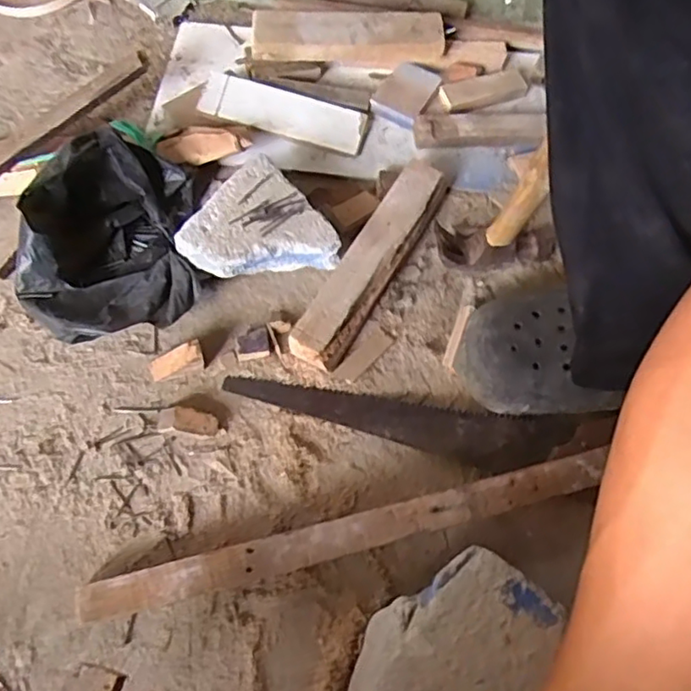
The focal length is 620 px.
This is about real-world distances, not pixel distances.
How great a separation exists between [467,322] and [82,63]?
0.552m

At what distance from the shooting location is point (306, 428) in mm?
557

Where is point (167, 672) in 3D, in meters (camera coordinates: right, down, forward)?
(-0.135, 0.248, 0.479)

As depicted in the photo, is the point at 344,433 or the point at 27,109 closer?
the point at 344,433

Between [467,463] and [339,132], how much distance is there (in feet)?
1.244

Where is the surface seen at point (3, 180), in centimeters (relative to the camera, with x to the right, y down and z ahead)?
(-34.3, -16.6, 61.2)

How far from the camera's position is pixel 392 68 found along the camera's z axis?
2.332 ft

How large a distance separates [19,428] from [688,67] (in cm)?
55.3

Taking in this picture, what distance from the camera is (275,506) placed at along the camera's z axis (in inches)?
20.83

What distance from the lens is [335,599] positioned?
1.653ft

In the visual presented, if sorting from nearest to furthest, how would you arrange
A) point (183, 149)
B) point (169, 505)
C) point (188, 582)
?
point (188, 582) < point (169, 505) < point (183, 149)

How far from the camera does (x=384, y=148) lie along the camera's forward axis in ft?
2.243

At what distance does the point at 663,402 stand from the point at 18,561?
49.1cm

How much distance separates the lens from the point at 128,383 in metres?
0.570

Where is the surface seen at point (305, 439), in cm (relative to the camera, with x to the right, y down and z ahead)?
(-3.6, 8.3, 55.4)

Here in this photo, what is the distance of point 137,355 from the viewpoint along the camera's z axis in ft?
1.912

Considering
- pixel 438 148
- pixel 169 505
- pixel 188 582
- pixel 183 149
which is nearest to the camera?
pixel 188 582

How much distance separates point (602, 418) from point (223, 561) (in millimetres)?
337

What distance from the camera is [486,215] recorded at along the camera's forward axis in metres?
0.660

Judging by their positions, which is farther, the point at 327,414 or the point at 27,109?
the point at 27,109

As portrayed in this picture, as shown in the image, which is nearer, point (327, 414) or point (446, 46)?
point (327, 414)

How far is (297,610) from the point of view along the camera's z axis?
49.8 cm

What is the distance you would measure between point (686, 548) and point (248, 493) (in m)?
0.362
